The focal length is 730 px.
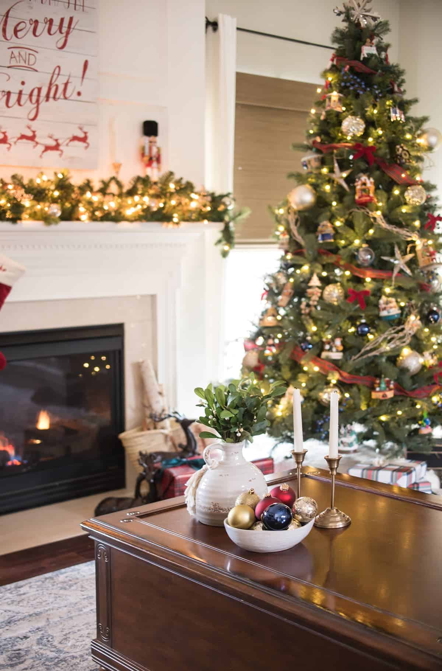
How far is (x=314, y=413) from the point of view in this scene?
3771 millimetres

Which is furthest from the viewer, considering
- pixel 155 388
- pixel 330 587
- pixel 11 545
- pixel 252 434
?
pixel 155 388

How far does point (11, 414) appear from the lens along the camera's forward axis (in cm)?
374

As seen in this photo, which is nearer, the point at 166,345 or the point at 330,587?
the point at 330,587

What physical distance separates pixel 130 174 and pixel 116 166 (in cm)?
14

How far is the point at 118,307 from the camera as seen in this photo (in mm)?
4000

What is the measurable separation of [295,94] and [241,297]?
143 cm

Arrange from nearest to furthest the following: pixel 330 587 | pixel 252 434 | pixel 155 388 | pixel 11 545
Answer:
pixel 330 587
pixel 252 434
pixel 11 545
pixel 155 388

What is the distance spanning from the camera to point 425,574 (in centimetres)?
162

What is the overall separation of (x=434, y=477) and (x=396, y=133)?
181cm

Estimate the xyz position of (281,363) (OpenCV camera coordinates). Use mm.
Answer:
(317, 145, 3795)

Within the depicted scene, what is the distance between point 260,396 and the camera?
1971 millimetres

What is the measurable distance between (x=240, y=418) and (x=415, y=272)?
2.00 meters

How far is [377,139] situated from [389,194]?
0.28 meters

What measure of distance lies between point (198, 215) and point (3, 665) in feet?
8.25

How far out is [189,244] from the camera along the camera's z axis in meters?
4.29

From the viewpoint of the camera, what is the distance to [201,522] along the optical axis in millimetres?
1968

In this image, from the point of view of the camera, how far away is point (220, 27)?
174 inches

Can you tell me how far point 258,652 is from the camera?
1.56 m

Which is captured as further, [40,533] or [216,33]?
[216,33]

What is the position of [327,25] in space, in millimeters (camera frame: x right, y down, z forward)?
(746, -2171, 5098)

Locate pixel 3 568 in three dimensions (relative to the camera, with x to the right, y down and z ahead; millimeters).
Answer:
(-919, 985, 3074)

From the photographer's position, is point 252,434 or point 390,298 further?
point 390,298
